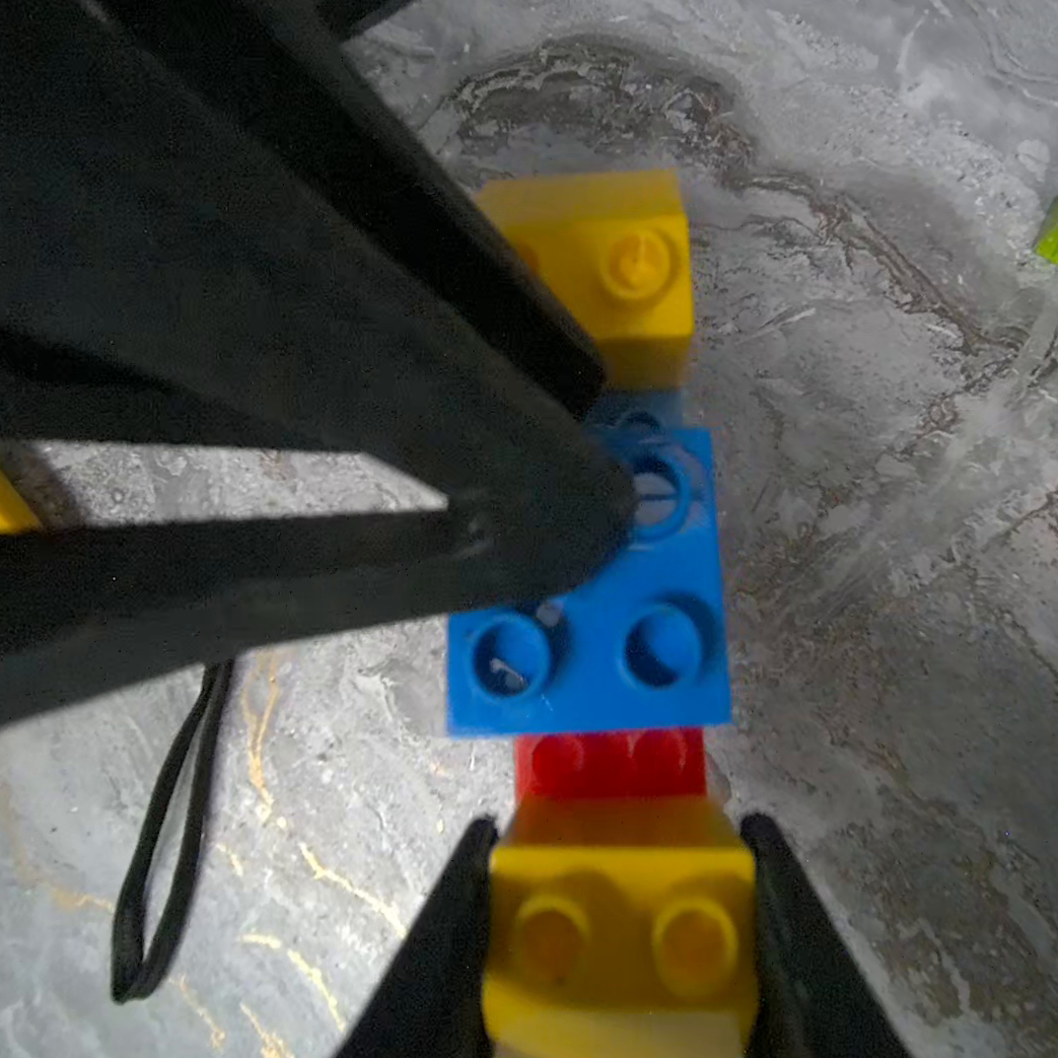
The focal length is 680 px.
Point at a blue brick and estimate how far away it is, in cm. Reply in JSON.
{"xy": [610, 657], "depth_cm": 7.8}
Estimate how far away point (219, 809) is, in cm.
20.0
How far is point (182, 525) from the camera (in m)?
0.060
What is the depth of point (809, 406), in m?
0.226
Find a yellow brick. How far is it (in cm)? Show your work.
Position in the image: (624, 882)
Endpoints: (491, 942), (753, 942)
Size in pixels = 753 − 491 = 262 px
Real size ≈ 3.0 cm
Depth = focal length × real size ÷ size in pixels = 680 × 3.0 ÷ 262 = 7.8 cm
